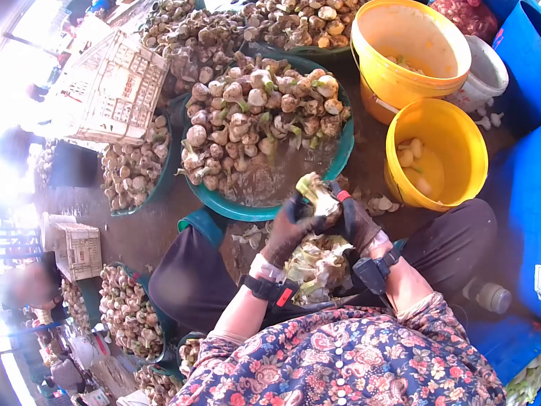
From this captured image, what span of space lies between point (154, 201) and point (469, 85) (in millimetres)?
1399

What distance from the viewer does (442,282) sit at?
0.962 feet

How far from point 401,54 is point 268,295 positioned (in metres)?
0.803

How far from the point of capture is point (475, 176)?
0.354 meters

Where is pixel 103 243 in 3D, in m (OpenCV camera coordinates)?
(-1.197, 0.275, 1.210)

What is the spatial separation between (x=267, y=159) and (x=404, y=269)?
48.6cm

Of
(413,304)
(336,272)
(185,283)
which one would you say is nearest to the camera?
(413,304)

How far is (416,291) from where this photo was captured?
11.32 inches

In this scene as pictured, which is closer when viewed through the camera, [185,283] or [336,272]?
[185,283]

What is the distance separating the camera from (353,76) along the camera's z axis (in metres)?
0.583

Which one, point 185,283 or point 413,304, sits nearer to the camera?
point 413,304

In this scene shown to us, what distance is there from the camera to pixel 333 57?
0.546 meters

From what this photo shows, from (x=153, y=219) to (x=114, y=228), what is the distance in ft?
1.591

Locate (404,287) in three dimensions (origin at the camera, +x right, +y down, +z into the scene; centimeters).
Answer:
(22.6, 14.3, 30.2)

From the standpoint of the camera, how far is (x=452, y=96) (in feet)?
1.623

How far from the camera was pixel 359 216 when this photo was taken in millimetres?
363

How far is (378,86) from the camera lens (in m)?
0.452

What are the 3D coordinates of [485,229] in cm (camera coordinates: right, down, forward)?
(39.2, 4.5, 25.2)

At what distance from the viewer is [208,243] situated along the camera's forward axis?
1.780 feet

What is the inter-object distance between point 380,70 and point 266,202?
0.471 metres

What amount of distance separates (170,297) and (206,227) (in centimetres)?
21.9

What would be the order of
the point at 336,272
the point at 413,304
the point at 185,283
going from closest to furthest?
the point at 413,304, the point at 185,283, the point at 336,272
